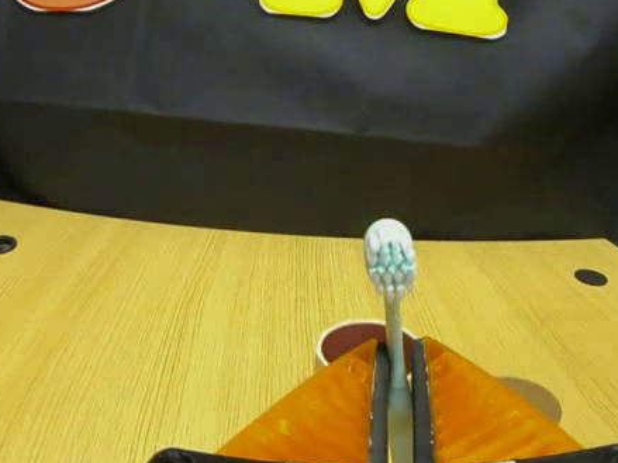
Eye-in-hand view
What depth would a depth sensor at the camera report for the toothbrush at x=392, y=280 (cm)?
Approx. 12.5 centimetres
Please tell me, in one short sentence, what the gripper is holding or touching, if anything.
The gripper is holding a toothbrush.
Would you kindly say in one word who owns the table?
Unknown
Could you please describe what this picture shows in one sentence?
A gripper with orange fingers holds a toothbrush upright above a light wooden table, with a round cup-like object behind it and a black covering in the background.
